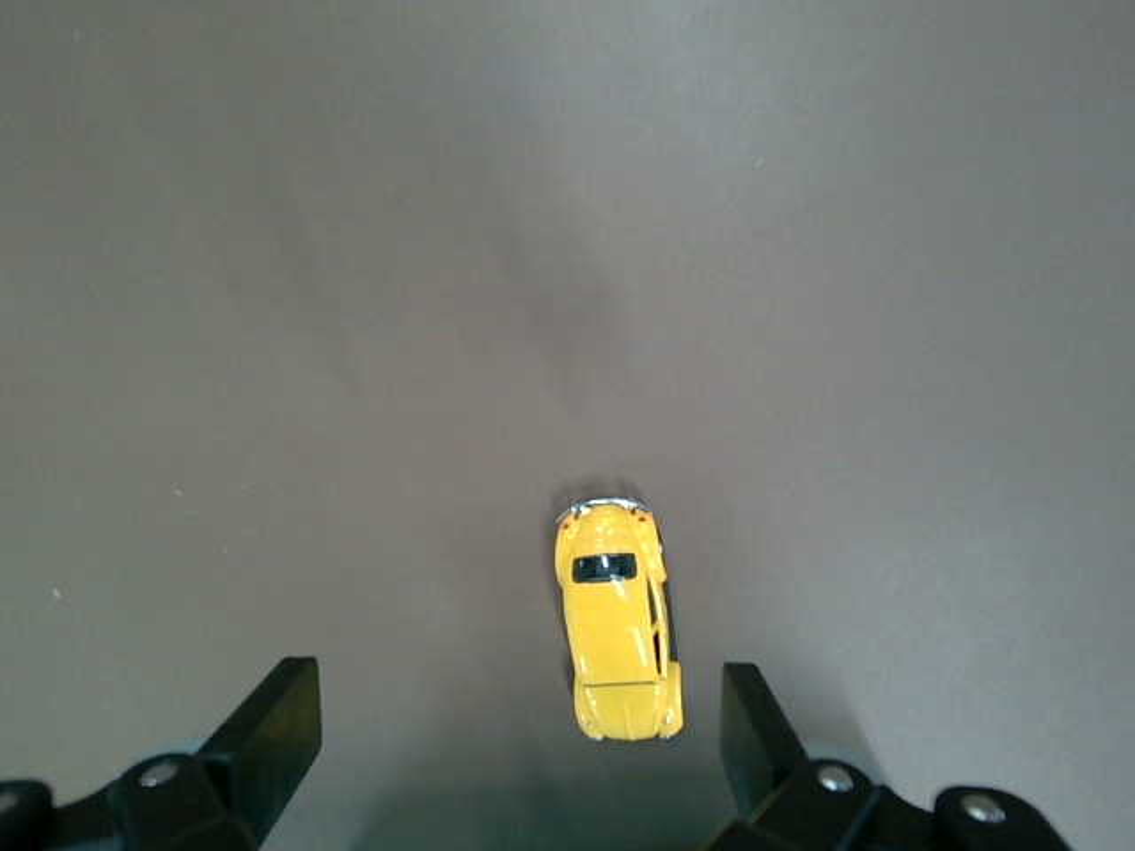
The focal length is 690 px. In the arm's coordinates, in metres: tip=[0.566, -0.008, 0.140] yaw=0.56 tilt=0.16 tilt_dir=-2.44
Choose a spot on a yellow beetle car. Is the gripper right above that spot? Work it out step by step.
Yellow beetle car: at (616, 614)
Spot straight below the gripper: (587, 539)
Offset right in the image ~ 0.012 m
Offset up in the image ~ -0.029 m
Image right, in the arm's axes = (cos(yaw), sin(yaw)) = (cos(0.56), sin(0.56)) = (0.847, 0.531)
Image up, in the arm's axes = (-sin(yaw), cos(yaw)) = (-0.531, 0.847)
Move = offset right * image right + offset up * image up = 0.012 * (0.847, 0.531) + (-0.029) * (-0.531, 0.847) = (0.026, -0.018) m
Target = tip + move = (0.566, -0.008) + (0.026, -0.018) = (0.592, -0.026) m
Distance to move = sqrt(0.026**2 + (-0.018)**2) = 0.032 m
Lined up (within 0.02 m)? 0.032 >= 0.02, so no
